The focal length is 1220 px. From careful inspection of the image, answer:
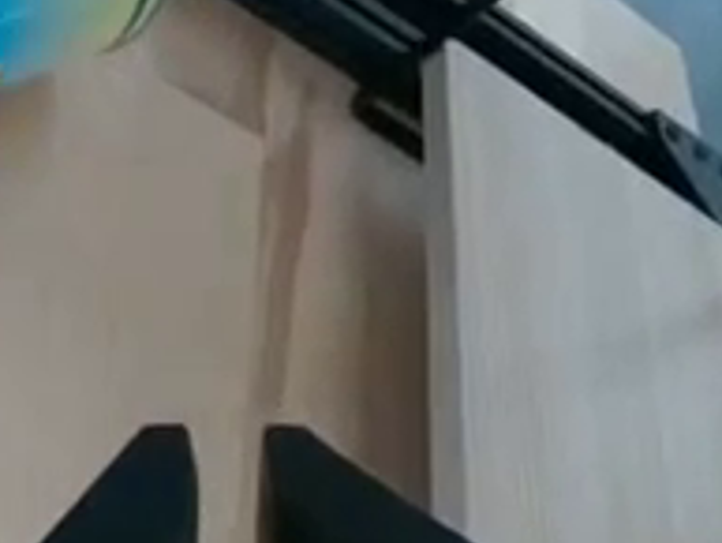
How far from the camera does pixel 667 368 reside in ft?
1.428

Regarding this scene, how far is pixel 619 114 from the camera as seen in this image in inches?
22.71

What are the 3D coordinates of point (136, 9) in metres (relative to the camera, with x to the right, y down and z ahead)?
(-0.061, -0.072, 0.327)

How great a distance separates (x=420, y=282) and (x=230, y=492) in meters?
0.136

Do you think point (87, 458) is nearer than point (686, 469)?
Yes

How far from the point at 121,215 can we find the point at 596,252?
0.172 m

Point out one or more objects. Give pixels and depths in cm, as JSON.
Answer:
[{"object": "wooden shelf", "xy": [619, 454], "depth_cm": 38.8}]

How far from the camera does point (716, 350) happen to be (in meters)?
0.466

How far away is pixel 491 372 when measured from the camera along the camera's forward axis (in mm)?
364

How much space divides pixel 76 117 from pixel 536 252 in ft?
0.511

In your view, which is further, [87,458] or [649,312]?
[649,312]

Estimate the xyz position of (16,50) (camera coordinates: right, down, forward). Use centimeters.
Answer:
(-8.3, -5.4, 28.5)

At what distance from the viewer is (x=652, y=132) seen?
1.930 ft

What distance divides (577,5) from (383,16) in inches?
8.65

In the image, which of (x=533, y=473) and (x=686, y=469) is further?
(x=686, y=469)

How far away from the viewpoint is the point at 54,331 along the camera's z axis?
314mm

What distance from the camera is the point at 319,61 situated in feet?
1.528

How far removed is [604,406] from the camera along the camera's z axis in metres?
0.397
